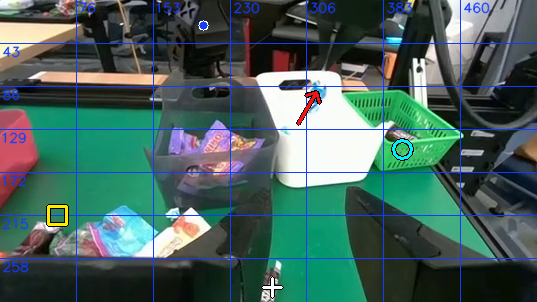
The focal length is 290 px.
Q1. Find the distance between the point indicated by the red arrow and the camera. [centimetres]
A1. about 47.2 centimetres

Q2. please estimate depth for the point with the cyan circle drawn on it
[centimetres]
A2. about 36.4 centimetres

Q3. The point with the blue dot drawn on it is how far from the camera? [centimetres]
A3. about 42.8 centimetres

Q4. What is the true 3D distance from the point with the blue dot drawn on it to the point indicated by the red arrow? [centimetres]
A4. about 20.1 centimetres

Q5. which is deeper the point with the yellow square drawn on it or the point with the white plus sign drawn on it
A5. the point with the yellow square drawn on it

